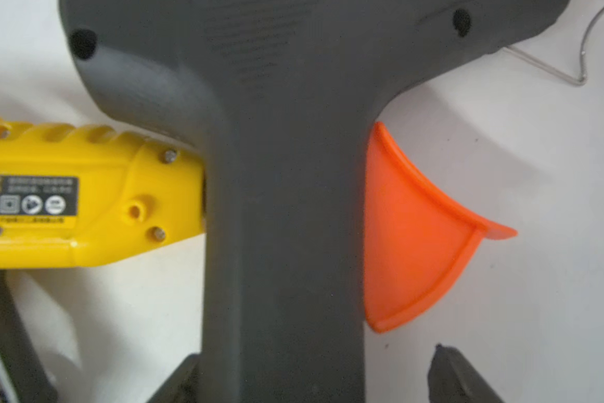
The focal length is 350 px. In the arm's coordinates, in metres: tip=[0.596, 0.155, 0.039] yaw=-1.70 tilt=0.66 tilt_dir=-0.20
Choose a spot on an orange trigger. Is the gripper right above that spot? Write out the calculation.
Orange trigger: at (424, 235)
Spot straight below the gripper: (302, 339)
Error right in the image ≈ 0.035 m
Error up in the image ≈ 0.032 m
Image right, in the arm's axes = (cos(yaw), sin(yaw)) = (cos(-1.70), sin(-1.70)) = (-0.129, -0.992)
Image up, in the arm's axes = (-sin(yaw), cos(yaw)) = (0.992, -0.129)
Move = error right * image right + error up * image up = 0.035 * (-0.129, -0.992) + 0.032 * (0.992, -0.129) = (0.027, -0.039) m
Goal = tip + move = (0.596, 0.155) + (0.027, -0.039) = (0.623, 0.116) m
Distance to move = sqrt(0.027^2 + (-0.039)^2) = 0.047 m
Lined up (within 0.02 m)? 0.047 >= 0.02, so no
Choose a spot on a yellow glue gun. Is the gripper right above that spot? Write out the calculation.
Yellow glue gun: at (49, 194)
Spot straight below the gripper: (302, 339)
Error right in the image ≈ -0.067 m
Error up in the image ≈ 0.041 m
Image right, in the arm's axes = (cos(yaw), sin(yaw)) = (cos(-1.70), sin(-1.70)) = (-0.129, -0.992)
Image up, in the arm's axes = (-sin(yaw), cos(yaw)) = (0.992, -0.129)
Move = error right * image right + error up * image up = -0.067 * (-0.129, -0.992) + 0.041 * (0.992, -0.129) = (0.049, 0.061) m
Goal = tip + move = (0.596, 0.155) + (0.049, 0.061) = (0.645, 0.216) m
Distance to move = sqrt(0.049^2 + 0.061^2) = 0.078 m
Lined up (within 0.02 m)? 0.078 >= 0.02, so no
